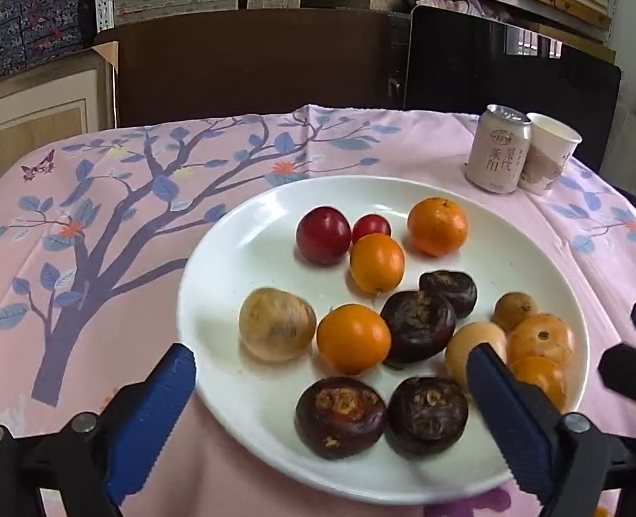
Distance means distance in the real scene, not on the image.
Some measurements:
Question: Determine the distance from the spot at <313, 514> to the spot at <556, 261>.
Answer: 11.5 inches

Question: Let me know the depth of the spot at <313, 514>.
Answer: 5.4 inches

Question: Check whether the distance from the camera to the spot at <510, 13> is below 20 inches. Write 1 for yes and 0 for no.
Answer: 0

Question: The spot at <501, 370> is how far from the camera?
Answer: 3.6 inches

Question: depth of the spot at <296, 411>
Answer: 6.2 inches

